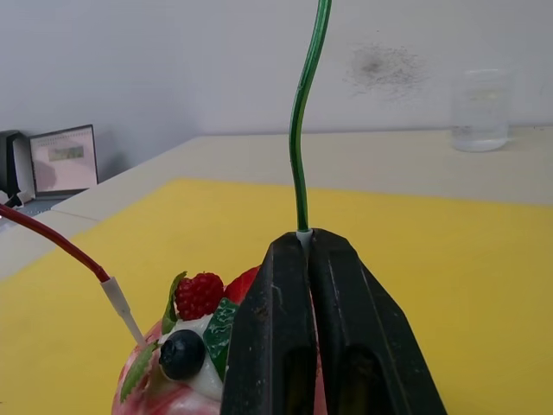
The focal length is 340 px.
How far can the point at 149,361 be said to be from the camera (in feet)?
0.361

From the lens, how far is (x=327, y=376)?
6.5cm

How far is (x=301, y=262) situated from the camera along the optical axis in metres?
0.075

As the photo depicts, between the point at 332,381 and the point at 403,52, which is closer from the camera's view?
the point at 332,381

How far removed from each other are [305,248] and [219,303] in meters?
0.050

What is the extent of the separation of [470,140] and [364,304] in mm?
483

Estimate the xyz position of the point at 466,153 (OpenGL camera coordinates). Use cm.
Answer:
(26.2, 7.4, -45.9)

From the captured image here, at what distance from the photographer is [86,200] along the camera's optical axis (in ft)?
2.031

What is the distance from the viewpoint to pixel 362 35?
572 millimetres

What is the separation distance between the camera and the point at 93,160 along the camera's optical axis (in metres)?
1.020

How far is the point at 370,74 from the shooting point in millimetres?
595

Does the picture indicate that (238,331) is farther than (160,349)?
No

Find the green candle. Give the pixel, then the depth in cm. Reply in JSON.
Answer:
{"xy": [295, 132], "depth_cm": 8.8}

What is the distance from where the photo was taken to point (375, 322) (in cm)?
6.2

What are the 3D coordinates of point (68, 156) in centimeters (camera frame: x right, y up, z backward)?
(-66.4, 16.4, -107.1)

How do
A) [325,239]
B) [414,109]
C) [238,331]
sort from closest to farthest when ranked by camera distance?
[238,331] < [325,239] < [414,109]

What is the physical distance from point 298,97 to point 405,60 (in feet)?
1.833
